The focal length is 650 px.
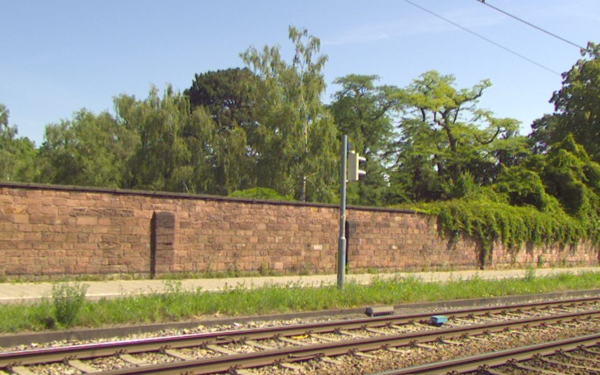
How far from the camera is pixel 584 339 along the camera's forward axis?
31.1 feet

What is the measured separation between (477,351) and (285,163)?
104 feet

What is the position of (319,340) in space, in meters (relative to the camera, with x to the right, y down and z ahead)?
(0.27, 2.14, 9.30)

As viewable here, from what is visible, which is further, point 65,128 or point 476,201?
point 65,128

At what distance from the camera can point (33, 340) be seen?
7.77 meters

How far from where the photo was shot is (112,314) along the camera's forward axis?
891 cm

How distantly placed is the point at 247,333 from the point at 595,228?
28.7m

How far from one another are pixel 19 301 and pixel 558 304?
11732mm

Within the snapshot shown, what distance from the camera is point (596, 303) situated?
16335mm

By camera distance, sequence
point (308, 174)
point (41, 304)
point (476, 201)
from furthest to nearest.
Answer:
1. point (308, 174)
2. point (476, 201)
3. point (41, 304)

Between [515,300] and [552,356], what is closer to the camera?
[552,356]

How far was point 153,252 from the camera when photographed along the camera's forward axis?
1562cm

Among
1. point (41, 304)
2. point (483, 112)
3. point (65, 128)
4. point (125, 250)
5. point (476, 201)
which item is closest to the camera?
point (41, 304)

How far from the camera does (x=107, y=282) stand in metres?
14.0

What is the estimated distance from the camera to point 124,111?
2600 inches

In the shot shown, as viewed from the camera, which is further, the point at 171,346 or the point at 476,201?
the point at 476,201

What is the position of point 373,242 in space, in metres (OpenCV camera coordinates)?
(2.38, 1.74, 21.26)

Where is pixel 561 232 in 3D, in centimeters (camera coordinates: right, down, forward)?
(1205, 205, 3045)

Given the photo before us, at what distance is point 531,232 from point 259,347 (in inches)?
877

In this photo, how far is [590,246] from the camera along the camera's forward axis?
3344cm

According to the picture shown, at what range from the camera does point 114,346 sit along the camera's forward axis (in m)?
7.69

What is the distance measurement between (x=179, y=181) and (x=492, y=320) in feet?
129

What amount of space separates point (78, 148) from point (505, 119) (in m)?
39.4
